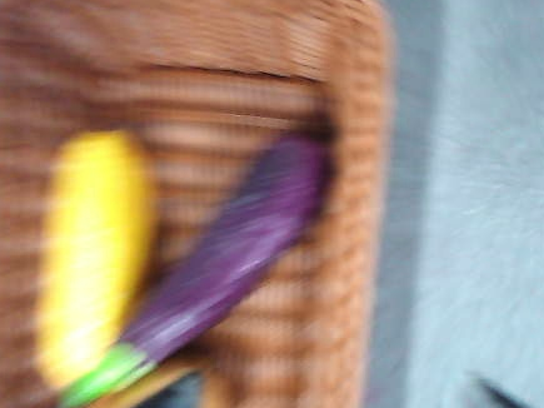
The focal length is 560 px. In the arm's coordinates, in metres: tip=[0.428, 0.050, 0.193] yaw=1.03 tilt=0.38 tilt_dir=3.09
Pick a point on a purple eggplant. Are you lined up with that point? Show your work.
Purple eggplant: pixel (278, 199)
Going straight down, the gripper lands at: (397, 313)
Error right in the image ≈ -0.050 m
Error up in the image ≈ 0.056 m
Image right, in the arm's axes = (cos(yaw), sin(yaw)) = (cos(1.03), sin(1.03)) = (0.515, 0.857)
Image up, in the arm's axes = (-sin(yaw), cos(yaw)) = (-0.857, 0.515)
Move = error right × image right + error up × image up = -0.050 × (0.515, 0.857) + 0.056 × (-0.857, 0.515) = (-0.074, -0.014) m
Goal = tip + move = (0.428, 0.050) + (-0.074, -0.014) = (0.354, 0.036) m
Distance to move = √((-0.074)² + (-0.014)²) = 0.075 m
Lined up (within 0.02 m)? 0.075 ≥ 0.02, so no
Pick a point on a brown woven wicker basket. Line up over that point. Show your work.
Brown woven wicker basket: pixel (206, 65)
Going straight down, the gripper lands at: (397, 313)
Error right in the image ≈ -0.097 m
Error up in the image ≈ 0.127 m
Image right, in the arm's axes = (cos(yaw), sin(yaw)) = (cos(1.03), sin(1.03)) = (0.515, 0.857)
Image up, in the arm's axes = (-sin(yaw), cos(yaw)) = (-0.857, 0.515)
Move = error right × image right + error up × image up = -0.097 × (0.515, 0.857) + 0.127 × (-0.857, 0.515) = (-0.159, -0.018) m
Goal = tip + move = (0.428, 0.050) + (-0.159, -0.018) = (0.269, 0.032) m
Distance to move = √((-0.159)² + (-0.018)²) = 0.160 m
Already lined up (within 0.02 m)? 0.160 ≥ 0.02, so no
